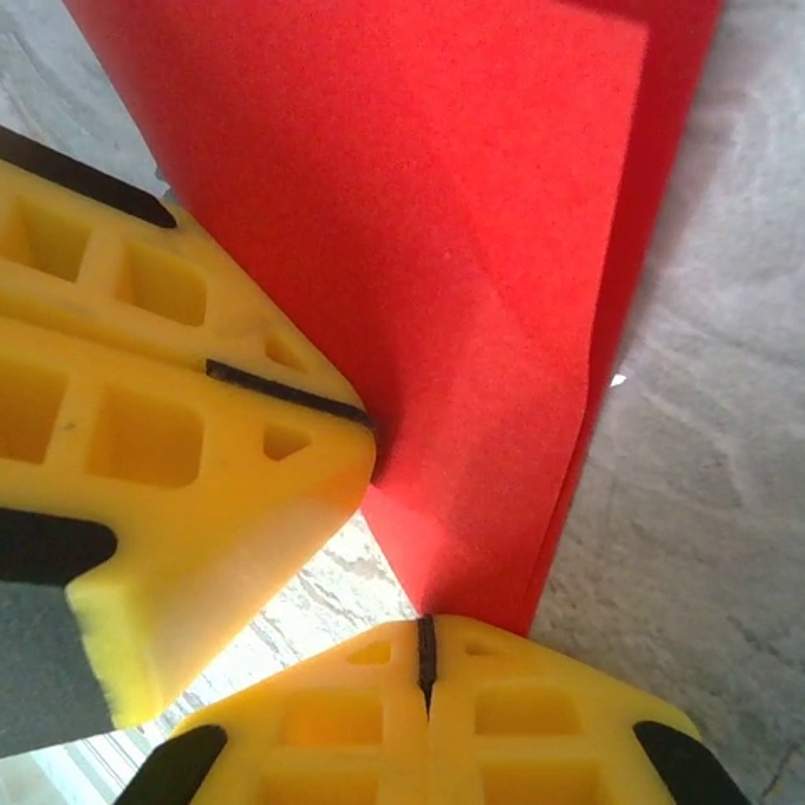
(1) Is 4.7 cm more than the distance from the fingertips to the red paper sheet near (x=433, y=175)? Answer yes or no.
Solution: no
